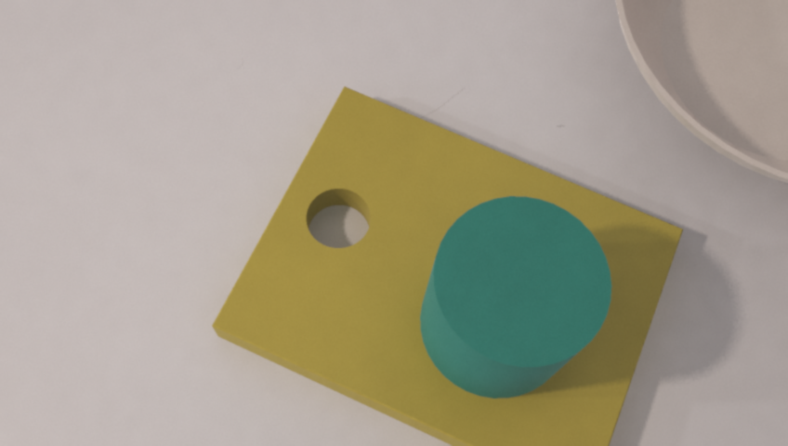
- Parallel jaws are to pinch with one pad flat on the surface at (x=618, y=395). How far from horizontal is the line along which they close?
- 90 deg
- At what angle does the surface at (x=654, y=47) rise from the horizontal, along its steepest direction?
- 46 deg
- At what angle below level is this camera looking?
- 68 deg
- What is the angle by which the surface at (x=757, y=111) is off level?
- 0 deg
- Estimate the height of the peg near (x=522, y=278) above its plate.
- 4.5 cm
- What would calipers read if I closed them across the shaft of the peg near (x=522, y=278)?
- 4.7 cm
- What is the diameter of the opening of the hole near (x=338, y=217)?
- 2.1 cm
